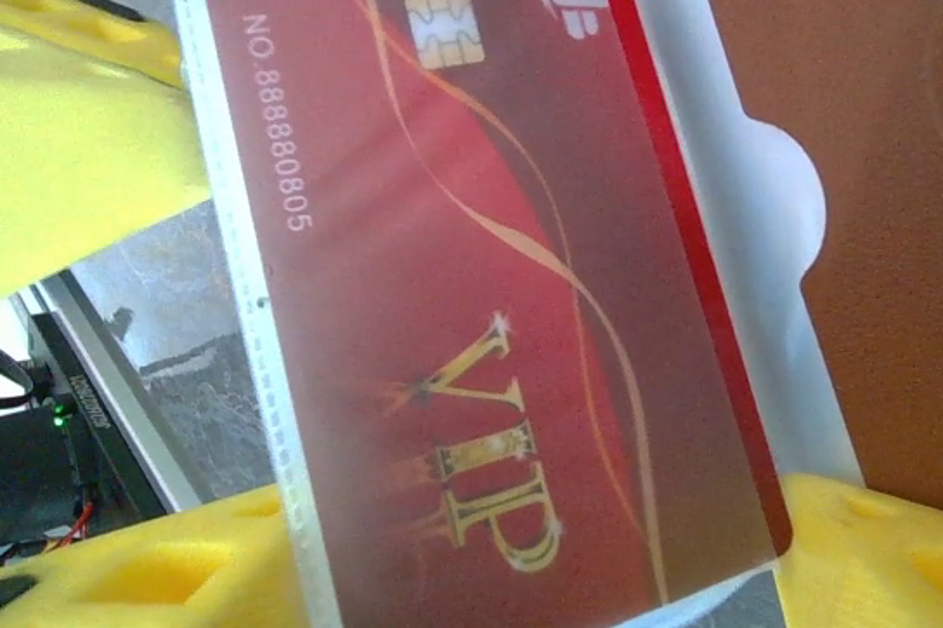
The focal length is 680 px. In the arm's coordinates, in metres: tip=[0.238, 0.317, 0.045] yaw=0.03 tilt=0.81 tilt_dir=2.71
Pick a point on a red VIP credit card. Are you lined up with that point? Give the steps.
Red VIP credit card: at (503, 274)
Going straight down, the gripper lands at: (564, 506)
Error right in the image ≈ 0.001 m
Error up in the image ≈ 0.034 m
Image right, in the arm's axes = (cos(yaw), sin(yaw)) = (cos(0.03), sin(0.03)) = (1.000, 0.030)
Image up, in the arm's axes = (-sin(yaw), cos(yaw)) = (-0.030, 1.000)
Move = error right × image right + error up × image up = 0.001 × (1.000, 0.030) + 0.034 × (-0.030, 1.000) = (0.000, 0.034) m
Goal = tip + move = (0.238, 0.317) + (0.000, 0.034) = (0.238, 0.351) m
Distance to move = √(0.000² + 0.034²) = 0.034 m
Lined up (within 0.02 m)? 0.034 ≥ 0.02, so no
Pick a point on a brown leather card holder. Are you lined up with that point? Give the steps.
Brown leather card holder: at (936, 101)
Going straight down, the gripper lands at: (564, 506)
Error right in the image ≈ 0.039 m
Error up in the image ≈ 0.054 m
Image right, in the arm's axes = (cos(yaw), sin(yaw)) = (cos(0.03), sin(0.03)) = (1.000, 0.030)
Image up, in the arm's axes = (-sin(yaw), cos(yaw)) = (-0.030, 1.000)
Move = error right × image right + error up × image up = 0.039 × (1.000, 0.030) + 0.054 × (-0.030, 1.000) = (0.037, 0.055) m
Goal = tip + move = (0.238, 0.317) + (0.037, 0.055) = (0.275, 0.372) m
Distance to move = √(0.037² + 0.055²) = 0.066 m
Lined up (within 0.02 m)? 0.066 ≥ 0.02, so no
